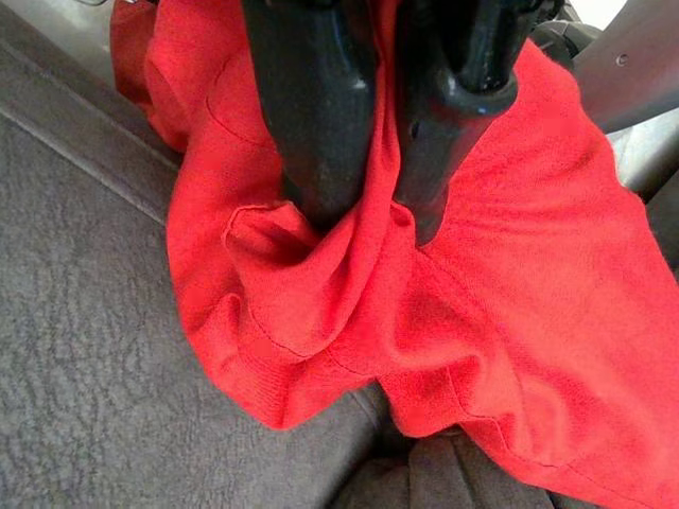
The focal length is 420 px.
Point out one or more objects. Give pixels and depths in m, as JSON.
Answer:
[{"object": "pillow", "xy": [318, 266], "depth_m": 0.067}]

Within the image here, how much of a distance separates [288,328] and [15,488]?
0.087 metres

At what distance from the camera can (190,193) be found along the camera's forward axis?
10.4cm

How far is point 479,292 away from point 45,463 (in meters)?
0.119

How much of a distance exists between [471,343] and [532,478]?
0.069 meters

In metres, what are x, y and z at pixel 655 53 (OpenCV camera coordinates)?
(0.200, -0.129, 0.263)

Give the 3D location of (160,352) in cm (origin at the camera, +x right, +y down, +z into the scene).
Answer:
(-5.4, 2.9, 12.3)

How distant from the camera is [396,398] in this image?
107mm

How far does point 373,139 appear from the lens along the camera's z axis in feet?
0.199

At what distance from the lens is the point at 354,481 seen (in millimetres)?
183

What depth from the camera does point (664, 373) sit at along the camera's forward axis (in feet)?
0.457

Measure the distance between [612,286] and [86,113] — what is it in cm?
17.7

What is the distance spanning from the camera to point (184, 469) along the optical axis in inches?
5.12

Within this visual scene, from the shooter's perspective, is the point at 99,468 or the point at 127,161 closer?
the point at 99,468

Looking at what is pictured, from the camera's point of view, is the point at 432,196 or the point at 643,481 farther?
the point at 643,481

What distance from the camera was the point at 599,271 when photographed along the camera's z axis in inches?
5.07

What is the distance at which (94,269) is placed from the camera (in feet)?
0.375

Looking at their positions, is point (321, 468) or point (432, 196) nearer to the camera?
point (432, 196)
